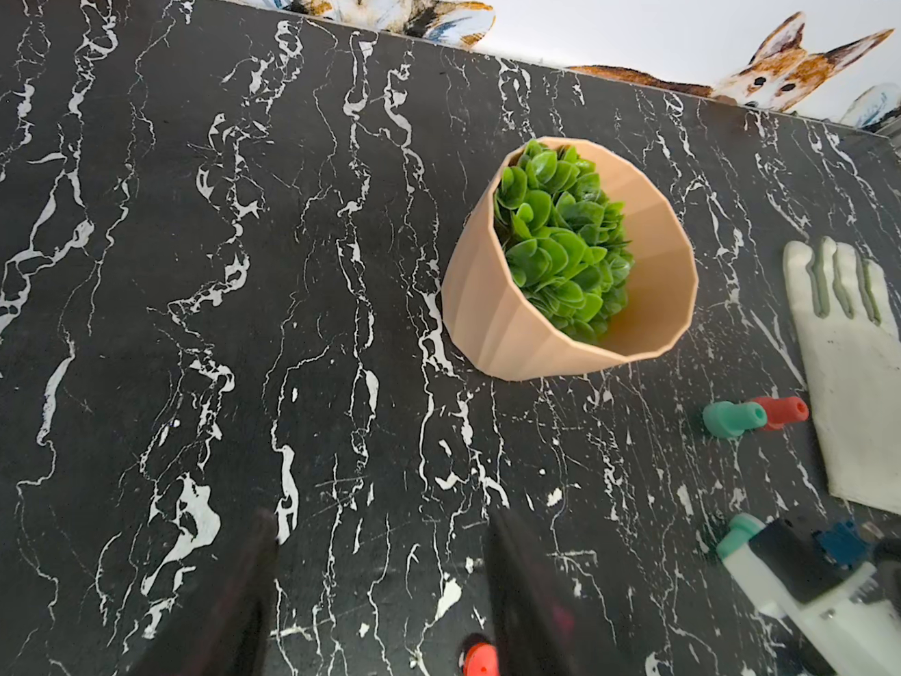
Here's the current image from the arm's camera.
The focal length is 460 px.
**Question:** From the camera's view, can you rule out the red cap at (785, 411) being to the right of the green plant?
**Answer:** no

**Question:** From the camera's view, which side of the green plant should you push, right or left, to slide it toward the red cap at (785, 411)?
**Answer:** left

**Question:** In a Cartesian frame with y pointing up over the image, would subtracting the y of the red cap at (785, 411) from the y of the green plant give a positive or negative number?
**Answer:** positive

